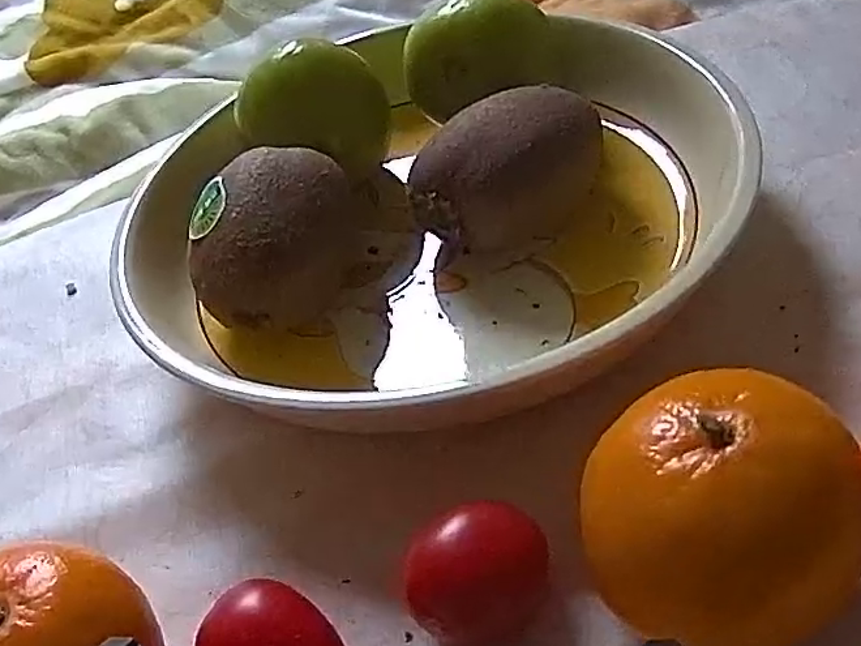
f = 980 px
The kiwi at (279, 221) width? 5.0 centimetres.
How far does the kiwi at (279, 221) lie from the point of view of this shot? 27.1 centimetres.
